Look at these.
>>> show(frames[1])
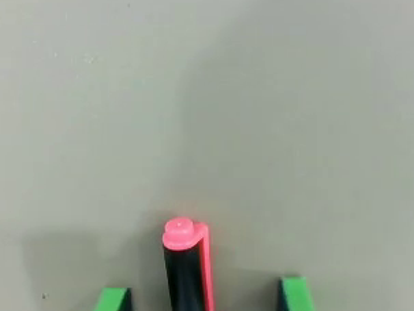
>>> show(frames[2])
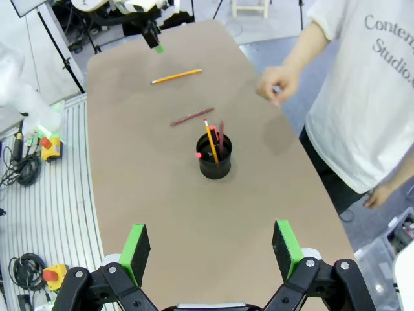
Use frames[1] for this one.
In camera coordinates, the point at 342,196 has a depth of 0.144 meters.
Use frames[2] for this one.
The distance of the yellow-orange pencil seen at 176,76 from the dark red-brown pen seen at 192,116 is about 0.189 meters.
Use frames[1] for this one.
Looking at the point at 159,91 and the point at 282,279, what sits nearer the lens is the point at 159,91.
